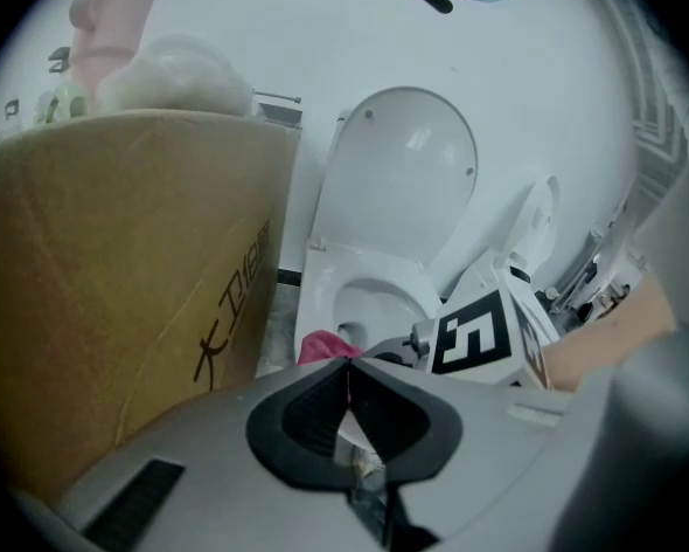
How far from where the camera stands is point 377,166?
0.331 m

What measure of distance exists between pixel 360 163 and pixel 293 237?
0.455 meters

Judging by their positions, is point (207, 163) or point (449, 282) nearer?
point (207, 163)

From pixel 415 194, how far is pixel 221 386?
522 mm

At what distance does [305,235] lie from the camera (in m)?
0.700

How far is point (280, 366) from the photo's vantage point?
594 mm

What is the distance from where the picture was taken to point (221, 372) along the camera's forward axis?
202 millimetres

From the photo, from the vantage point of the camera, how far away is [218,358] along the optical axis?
0.644 ft

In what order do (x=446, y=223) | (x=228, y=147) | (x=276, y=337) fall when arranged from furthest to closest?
(x=276, y=337) → (x=446, y=223) → (x=228, y=147)

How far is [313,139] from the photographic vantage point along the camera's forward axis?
47.4 cm

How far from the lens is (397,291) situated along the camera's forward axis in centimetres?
46.5

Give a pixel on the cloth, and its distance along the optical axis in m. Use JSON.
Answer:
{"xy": [322, 346], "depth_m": 0.211}

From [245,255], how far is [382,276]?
0.308m

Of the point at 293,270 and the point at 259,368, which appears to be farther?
the point at 293,270

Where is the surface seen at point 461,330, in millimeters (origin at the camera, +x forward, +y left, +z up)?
(102, -78, -36)

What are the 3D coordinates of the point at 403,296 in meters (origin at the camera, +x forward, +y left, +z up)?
(0.465, -0.160, -0.056)

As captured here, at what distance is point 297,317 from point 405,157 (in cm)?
38.4

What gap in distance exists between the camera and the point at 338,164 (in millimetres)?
320
